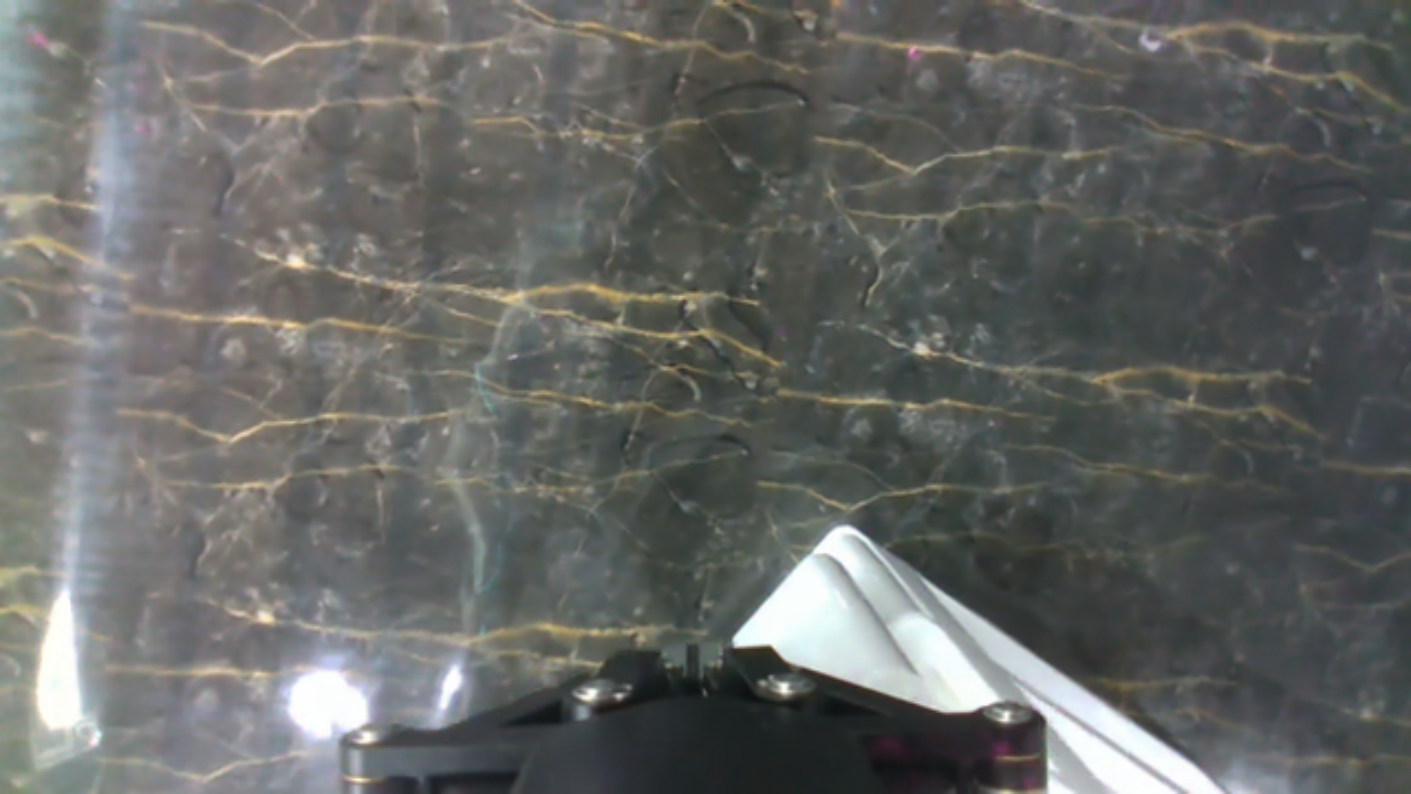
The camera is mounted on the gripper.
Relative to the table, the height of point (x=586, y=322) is 0 centimetres.
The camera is 40 centimetres above the table.
